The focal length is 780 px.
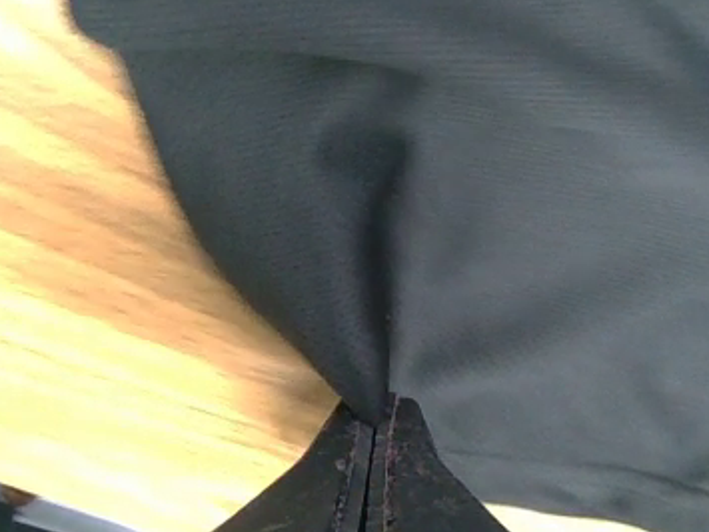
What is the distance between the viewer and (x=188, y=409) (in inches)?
6.44

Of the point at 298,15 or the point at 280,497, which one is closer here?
the point at 280,497

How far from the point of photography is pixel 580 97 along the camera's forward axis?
0.415 ft

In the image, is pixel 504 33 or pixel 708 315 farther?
pixel 708 315

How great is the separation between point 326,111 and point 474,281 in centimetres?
4.3

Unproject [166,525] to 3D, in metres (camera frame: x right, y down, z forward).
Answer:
(-0.045, 0.062, 0.185)

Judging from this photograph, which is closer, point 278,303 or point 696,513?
point 278,303

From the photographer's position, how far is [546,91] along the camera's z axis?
4.96 inches

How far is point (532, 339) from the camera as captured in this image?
152 mm

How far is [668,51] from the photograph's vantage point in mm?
124

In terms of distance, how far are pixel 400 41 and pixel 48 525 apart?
0.142m

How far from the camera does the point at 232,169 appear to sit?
12.9cm

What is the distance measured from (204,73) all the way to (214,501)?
0.335ft

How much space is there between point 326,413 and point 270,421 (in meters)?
0.012

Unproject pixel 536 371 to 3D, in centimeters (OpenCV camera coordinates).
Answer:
(3.7, 2.2, 15.7)

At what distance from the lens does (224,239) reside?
0.452 ft

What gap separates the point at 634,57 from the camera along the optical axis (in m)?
0.124

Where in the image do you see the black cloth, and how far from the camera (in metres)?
[366,237], 0.138 metres
